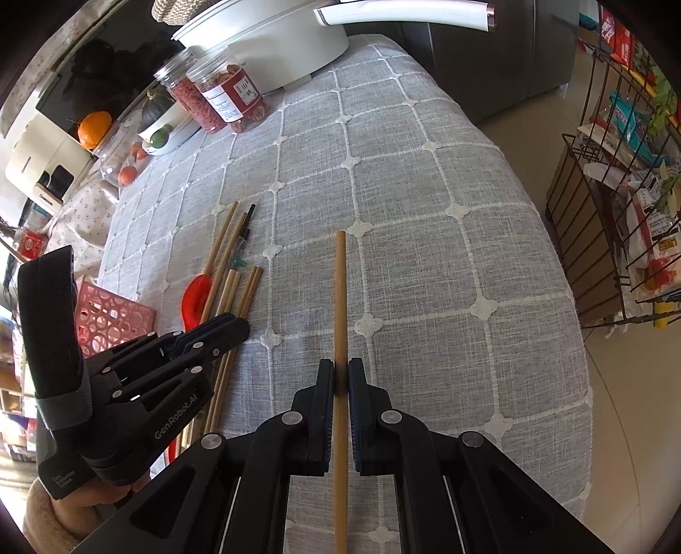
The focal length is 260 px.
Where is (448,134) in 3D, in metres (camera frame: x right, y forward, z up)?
(0.092, 0.180, 0.142)

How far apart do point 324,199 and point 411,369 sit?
14.3 centimetres

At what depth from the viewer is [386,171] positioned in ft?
0.618

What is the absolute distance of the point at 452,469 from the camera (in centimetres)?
6.1

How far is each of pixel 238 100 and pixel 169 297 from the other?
23.7cm

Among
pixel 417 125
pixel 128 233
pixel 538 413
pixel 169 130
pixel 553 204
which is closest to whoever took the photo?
pixel 538 413

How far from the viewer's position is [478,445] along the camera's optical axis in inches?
2.43

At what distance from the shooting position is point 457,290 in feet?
0.487

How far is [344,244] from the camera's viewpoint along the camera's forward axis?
151 millimetres

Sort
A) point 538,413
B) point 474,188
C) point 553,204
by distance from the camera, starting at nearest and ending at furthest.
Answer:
1. point 538,413
2. point 474,188
3. point 553,204

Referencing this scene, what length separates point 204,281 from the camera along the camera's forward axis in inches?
7.95

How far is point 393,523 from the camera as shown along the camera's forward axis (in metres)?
0.115

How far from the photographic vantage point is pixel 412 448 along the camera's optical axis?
0.062m

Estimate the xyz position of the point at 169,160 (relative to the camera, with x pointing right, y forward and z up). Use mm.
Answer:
(-291, 324, 235)

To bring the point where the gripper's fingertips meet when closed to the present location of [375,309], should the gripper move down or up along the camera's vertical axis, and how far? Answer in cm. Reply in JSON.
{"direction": "up", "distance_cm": 3.0}

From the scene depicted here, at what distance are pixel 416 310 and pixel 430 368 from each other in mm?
36

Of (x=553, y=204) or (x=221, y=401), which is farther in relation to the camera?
(x=553, y=204)

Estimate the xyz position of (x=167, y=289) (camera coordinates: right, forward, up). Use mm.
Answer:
(-186, 234, 11)

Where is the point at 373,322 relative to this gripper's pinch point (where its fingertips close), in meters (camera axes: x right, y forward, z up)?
(0.018, 0.031, 0.022)

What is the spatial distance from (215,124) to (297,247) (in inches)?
11.08

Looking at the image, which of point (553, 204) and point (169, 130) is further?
point (553, 204)

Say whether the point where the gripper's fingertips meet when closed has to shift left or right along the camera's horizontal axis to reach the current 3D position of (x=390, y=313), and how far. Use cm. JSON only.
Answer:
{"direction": "right", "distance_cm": 2.9}

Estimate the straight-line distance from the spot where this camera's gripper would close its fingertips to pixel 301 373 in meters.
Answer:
0.047

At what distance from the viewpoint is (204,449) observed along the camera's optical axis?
0.059 metres

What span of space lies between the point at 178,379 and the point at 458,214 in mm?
197

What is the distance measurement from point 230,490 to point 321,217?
0.183m

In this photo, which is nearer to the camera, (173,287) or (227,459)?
(227,459)
